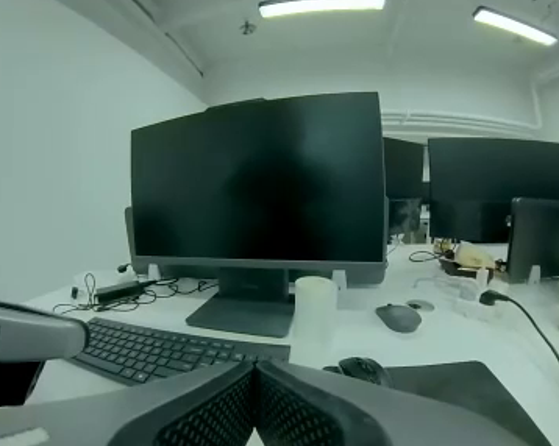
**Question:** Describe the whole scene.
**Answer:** A white desk holds a large monitor with a dark screen, along with a keyboard, two mice, a pale cylinder and some loose cables. More monitors stand behind and to the right, in a room with pale walls and bright ceiling lights. Parts of the gripper show along the bottom edge.

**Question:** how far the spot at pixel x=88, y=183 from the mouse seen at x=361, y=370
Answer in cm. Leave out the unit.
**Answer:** 189.9

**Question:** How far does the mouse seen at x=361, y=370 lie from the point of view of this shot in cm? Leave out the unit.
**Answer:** 24.6

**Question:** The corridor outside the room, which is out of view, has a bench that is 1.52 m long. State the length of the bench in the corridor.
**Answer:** The bench in the corridor is 1.52 m long.

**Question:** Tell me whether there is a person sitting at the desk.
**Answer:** No, nobody is visible.

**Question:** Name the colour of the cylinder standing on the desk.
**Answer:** The cylinder is white.

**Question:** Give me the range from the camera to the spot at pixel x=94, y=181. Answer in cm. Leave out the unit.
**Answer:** 142.5

